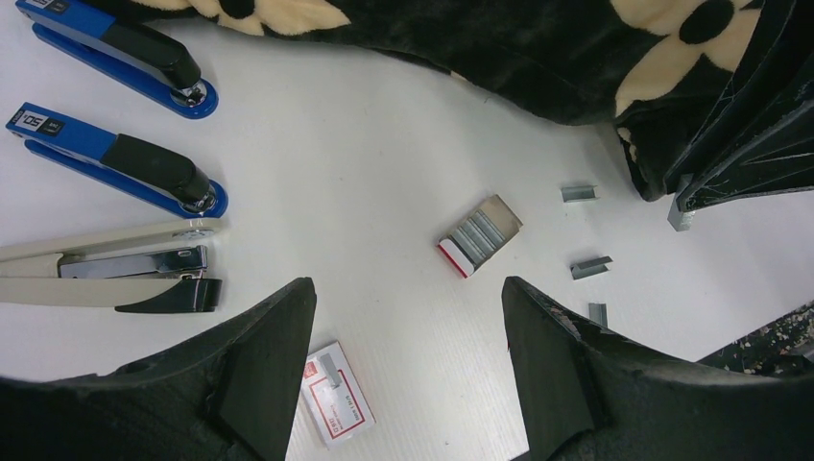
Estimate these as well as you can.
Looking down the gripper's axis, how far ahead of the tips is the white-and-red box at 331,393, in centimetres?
2 cm or so.
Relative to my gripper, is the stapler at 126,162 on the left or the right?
For the stapler at 126,162, it's left.
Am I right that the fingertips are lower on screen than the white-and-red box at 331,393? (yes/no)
No.
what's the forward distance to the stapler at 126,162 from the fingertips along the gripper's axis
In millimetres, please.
The stapler at 126,162: 133 mm.
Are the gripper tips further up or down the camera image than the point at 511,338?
The gripper tips are further up in the camera image.
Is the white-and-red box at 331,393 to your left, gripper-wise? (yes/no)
yes
